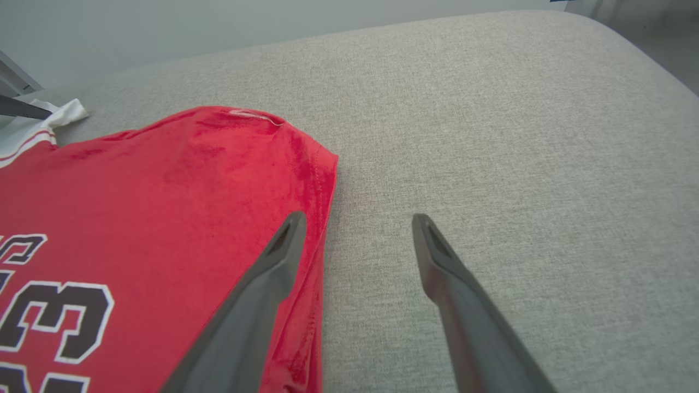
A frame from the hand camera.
Comparing the spot at pixel [235, 147] and the spot at pixel [641, 310], the smaller distance from the camera belongs to the spot at pixel [641, 310].
The distance of the spot at pixel [235, 147] from the spot at pixel [567, 116] is about two hundred forty-six millimetres.
Of the spot at pixel [597, 132] and the spot at pixel [256, 93], nearest the camera position is the spot at pixel [597, 132].
Measured point to point, the spot at pixel [600, 78] and the spot at pixel [641, 310] are one hundred ninety-nine millimetres apart.
